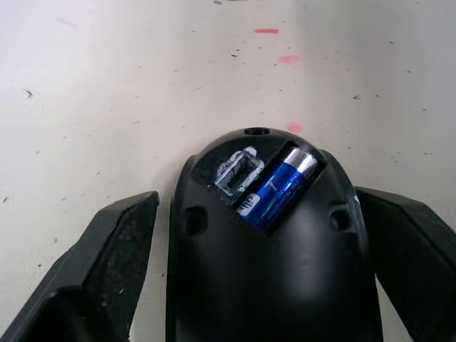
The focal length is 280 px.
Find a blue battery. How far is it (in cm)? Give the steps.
Position in the image: (263, 206)
Edge pixels: (267, 178), (294, 199)
Size in the image = sqrt((294 - 267)^2 + (199 - 178)^2) = 34 px
True size: about 1.0 cm
Distance from the camera = focal length * true size / size in the image = 280 * 1.0 / 34 = 8.2 cm
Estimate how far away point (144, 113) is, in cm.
12.0
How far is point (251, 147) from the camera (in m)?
0.094
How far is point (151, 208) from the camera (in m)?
0.092
